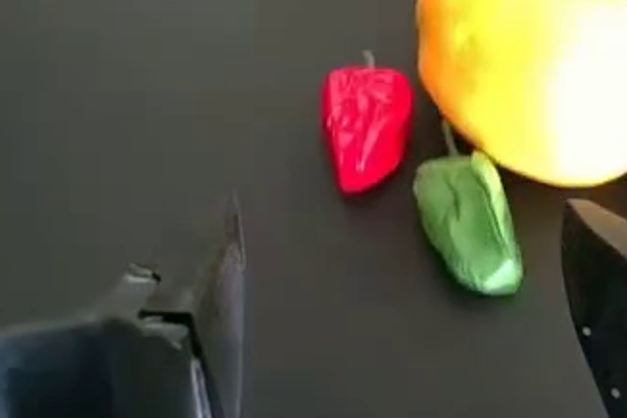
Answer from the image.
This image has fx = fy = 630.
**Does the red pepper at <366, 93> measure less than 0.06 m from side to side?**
Yep

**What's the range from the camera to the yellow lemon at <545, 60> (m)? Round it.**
Depth: 0.16 m.

